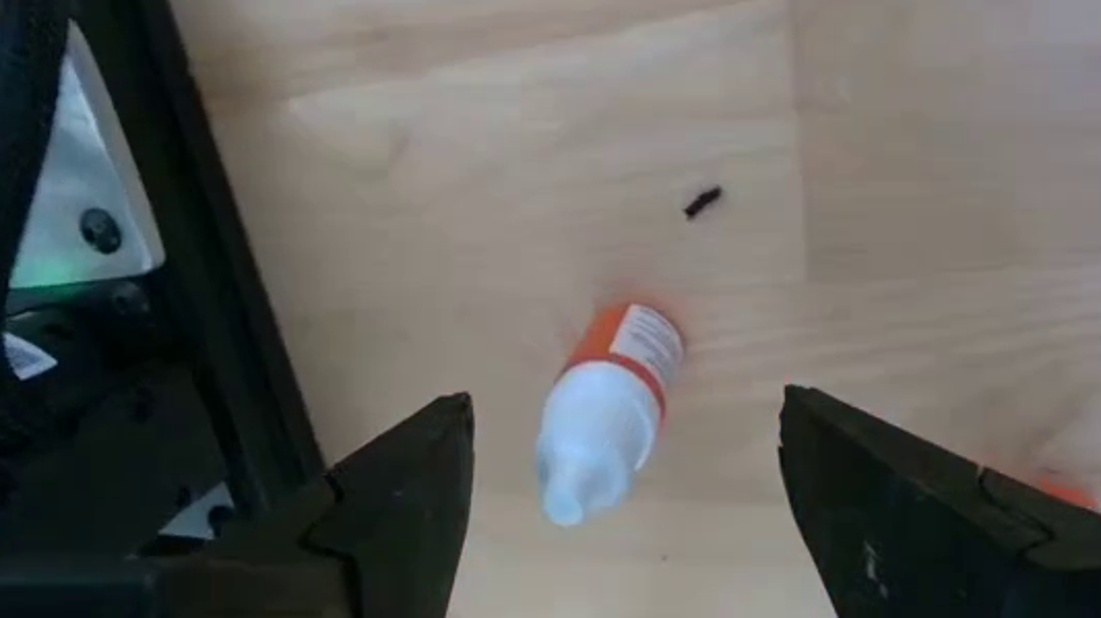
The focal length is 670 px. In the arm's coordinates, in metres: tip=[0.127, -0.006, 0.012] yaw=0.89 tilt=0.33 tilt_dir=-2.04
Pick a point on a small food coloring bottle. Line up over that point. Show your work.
Small food coloring bottle: pixel (604, 414)
Going straight down, the gripper lands at: (625, 395)
Offset right in the image: about -0.002 m
Offset up in the image: about -0.002 m
Image right, in the arm's axes = (cos(yaw), sin(yaw)) = (cos(0.89), sin(0.89)) = (0.629, 0.777)
Image up, in the arm's axes = (-sin(yaw), cos(yaw)) = (-0.777, 0.629)
Move = offset right * image right + offset up * image up = -0.002 * (0.629, 0.777) + (-0.002) * (-0.777, 0.629) = (0.000, -0.003) m
Target = tip + move = (0.127, -0.006) + (0.000, -0.003) = (0.127, -0.009) m
Distance to move = sqrt(0.000^2 + (-0.003)^2) = 0.003 m
Lined up to begin with (within 0.02 m)? 0.003 < 0.02, so yes
